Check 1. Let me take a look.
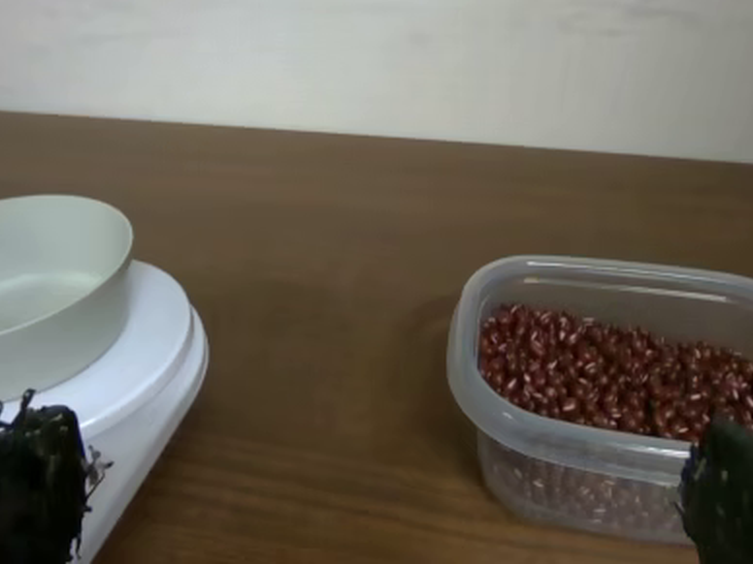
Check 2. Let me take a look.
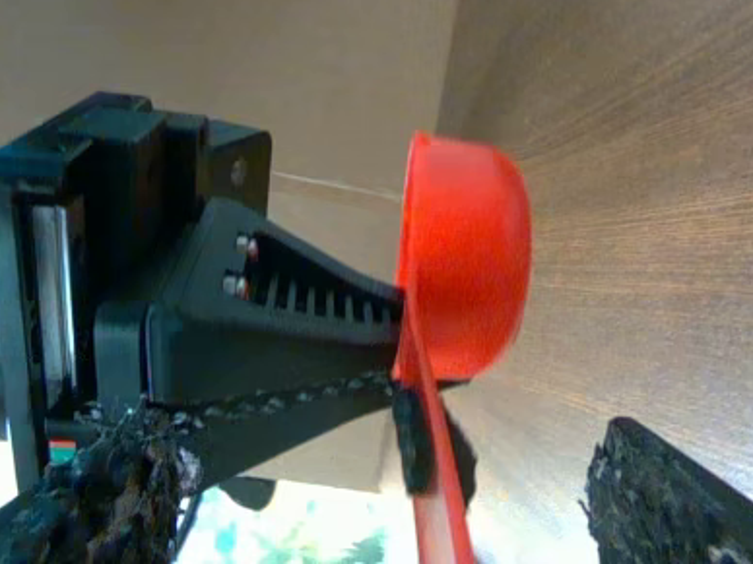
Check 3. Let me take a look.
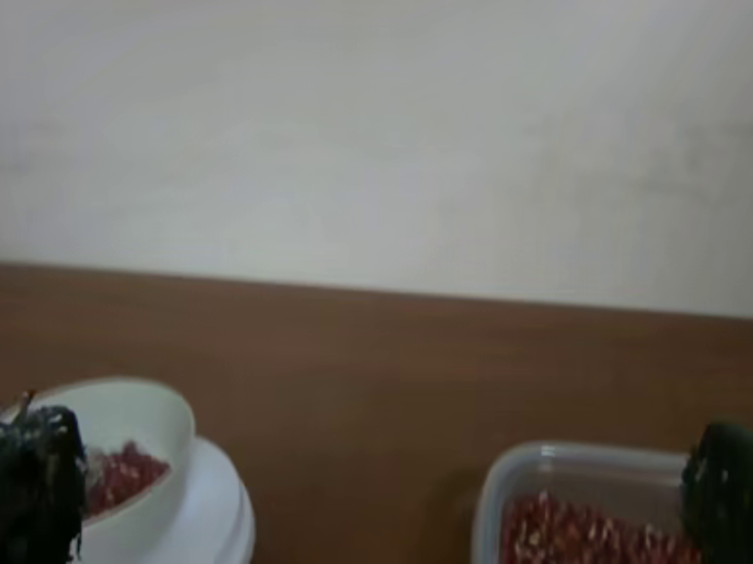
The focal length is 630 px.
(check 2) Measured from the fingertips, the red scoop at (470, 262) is 53 millimetres away.
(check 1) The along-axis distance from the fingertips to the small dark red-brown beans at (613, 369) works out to 151 millimetres.
